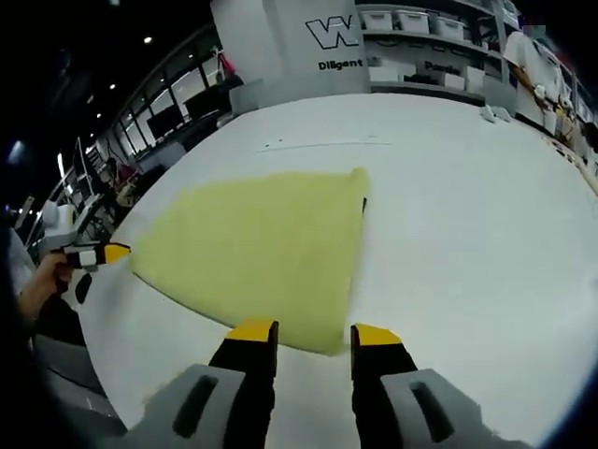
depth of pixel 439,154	0.261 m
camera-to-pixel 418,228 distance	0.178 m
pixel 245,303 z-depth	0.160 m
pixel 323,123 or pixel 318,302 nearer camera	pixel 318,302
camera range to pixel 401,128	0.354 m
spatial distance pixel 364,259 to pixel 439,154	0.248 m
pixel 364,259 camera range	0.170 m
